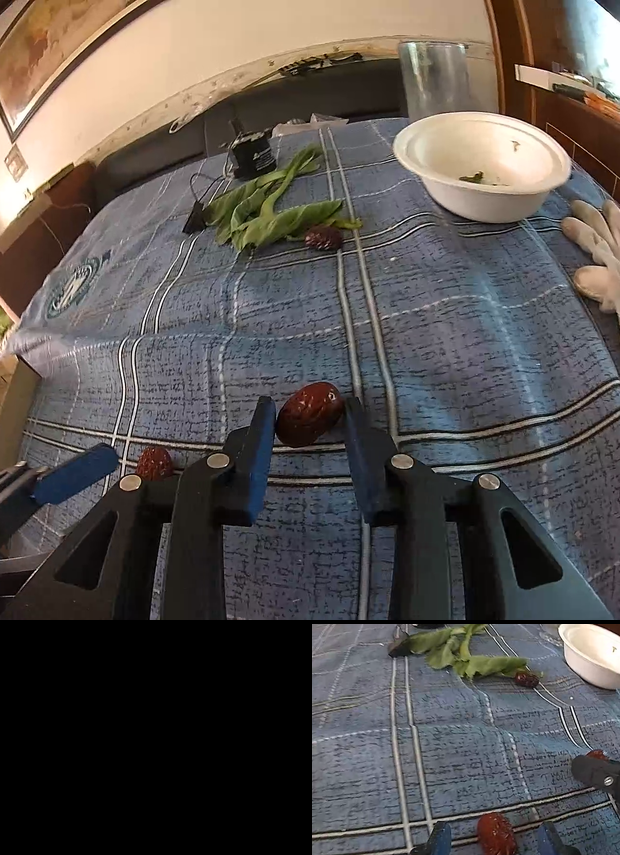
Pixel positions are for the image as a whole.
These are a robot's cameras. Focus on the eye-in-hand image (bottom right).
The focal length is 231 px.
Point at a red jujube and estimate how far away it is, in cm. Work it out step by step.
Location: (497, 841)
Edges: (478, 842), (514, 831)
Apparent size = √((514 - 478)² + (842 - 831)²) = 38 px
True size ≈ 2.1 cm
Depth = focal length · true size / apparent size = 231 · 2.1 / 38 = 12.8 cm
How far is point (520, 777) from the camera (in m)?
0.167
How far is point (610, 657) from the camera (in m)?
0.324
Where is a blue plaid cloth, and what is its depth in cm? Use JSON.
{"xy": [346, 758], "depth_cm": 13.5}
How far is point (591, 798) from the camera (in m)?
0.168
